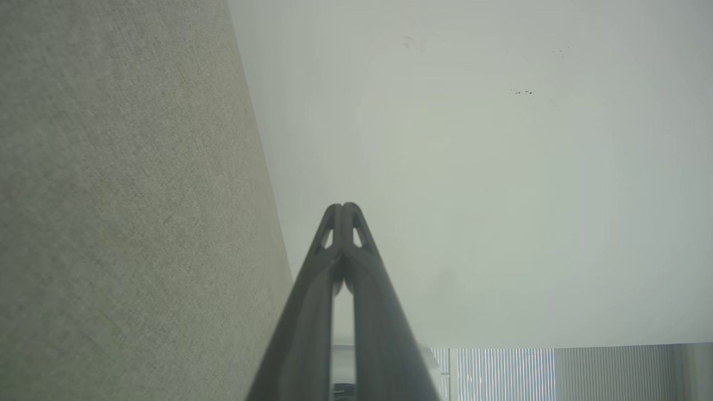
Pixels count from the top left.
How far back from the lens is the point at [228, 341], in cm? Answer in a sentence.
It's roughly 26.7 cm from the lens.
How far from the camera would you say the point at [356, 15] is, in cm? Tell me briefly.
Estimated at 49.3 cm.
Let me know the depth of the point at [208, 190]. (in cm) Tell me briefly.
Close to 23.3 cm.
Give me the depth of the point at [157, 59]. (in cm) Tell me briefly.
17.3 cm or so.
How far does the point at [157, 59] sit from the point at [503, 308], in cm? Tell me briefly.
Close to 118.4 cm.
How far back from the lens is the point at [503, 308], in cm? Answer in a sentence.
The camera is 100.0 cm from the point at [503, 308].
What's the distance from my viewpoint to the point at [574, 86], in cm? Tell me briefly.
54.5 cm.
